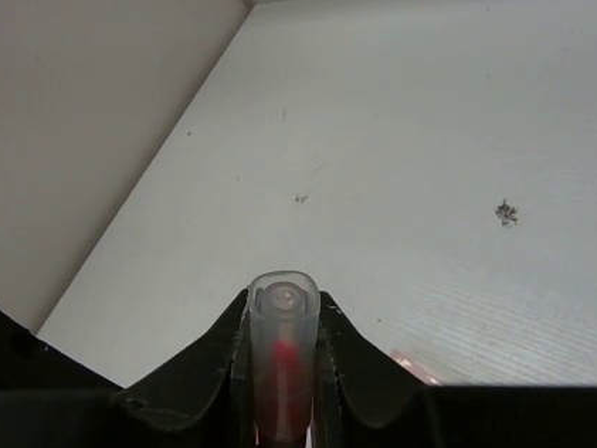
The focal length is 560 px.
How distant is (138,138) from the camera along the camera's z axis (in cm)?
74.1

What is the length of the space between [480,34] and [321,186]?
0.207 metres

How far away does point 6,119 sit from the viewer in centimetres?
61.7

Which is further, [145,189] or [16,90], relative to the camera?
[145,189]

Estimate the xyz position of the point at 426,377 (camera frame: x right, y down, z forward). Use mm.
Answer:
(85, 103, 376)

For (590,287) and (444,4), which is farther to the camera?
(444,4)

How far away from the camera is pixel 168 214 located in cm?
65.5

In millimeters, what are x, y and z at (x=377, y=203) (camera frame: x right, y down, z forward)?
(68, -18, 487)

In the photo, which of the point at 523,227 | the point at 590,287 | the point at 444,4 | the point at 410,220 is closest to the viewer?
the point at 590,287

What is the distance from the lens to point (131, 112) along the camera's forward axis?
72.7 cm

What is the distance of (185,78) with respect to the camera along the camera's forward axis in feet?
2.540

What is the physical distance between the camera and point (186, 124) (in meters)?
0.748

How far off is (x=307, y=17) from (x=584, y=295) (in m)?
0.513

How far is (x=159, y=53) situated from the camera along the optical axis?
29.10 inches

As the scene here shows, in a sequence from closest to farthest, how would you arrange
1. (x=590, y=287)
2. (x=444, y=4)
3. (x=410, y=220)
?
(x=590, y=287)
(x=410, y=220)
(x=444, y=4)

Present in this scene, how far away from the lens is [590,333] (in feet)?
1.114

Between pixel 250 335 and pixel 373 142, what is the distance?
1.440 ft

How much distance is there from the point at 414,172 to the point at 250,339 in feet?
1.297

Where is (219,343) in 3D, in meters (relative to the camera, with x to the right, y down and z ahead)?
(-0.015, 0.022, 0.103)

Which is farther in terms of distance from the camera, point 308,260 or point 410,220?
point 308,260

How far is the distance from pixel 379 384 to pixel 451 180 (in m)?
0.395

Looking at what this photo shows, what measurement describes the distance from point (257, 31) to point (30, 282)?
17.59 inches

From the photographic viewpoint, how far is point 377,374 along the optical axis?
88 mm
